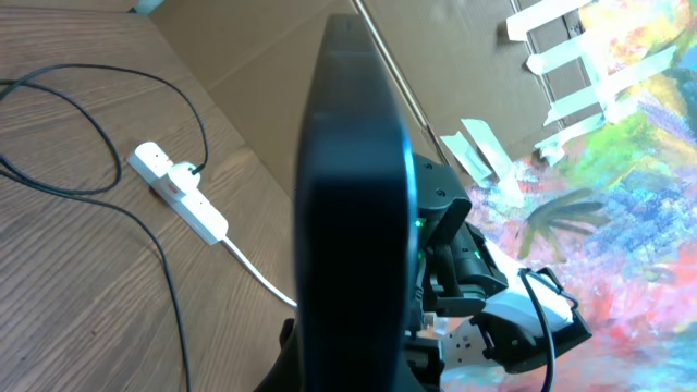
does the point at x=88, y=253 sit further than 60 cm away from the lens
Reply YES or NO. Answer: NO.
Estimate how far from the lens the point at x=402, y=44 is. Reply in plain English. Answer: Approximately 86.7 cm.
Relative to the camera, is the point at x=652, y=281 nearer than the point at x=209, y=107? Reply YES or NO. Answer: NO.
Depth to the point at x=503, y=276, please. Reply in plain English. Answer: Around 31.6 cm.
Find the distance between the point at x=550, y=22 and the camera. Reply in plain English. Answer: I'd estimate 84.2 cm.
